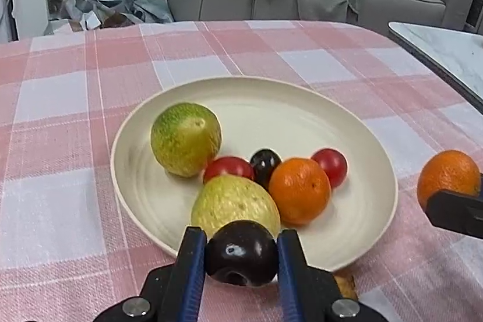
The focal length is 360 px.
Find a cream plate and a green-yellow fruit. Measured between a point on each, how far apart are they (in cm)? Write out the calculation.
Cream plate: at (261, 113), depth ≈ 31.0 cm
Green-yellow fruit: at (187, 131), depth ≈ 21.5 cm
Gap across the image ≈ 5.4 cm
Depth gap = 31.0 − 21.5 = 9.5 cm
Straight-line distance = √(gap across the image² + depth gap²) = √(5.4² + 9.5²) = 10.9 cm
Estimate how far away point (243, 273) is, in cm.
11.1
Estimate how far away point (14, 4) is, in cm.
100.3
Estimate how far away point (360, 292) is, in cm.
19.4
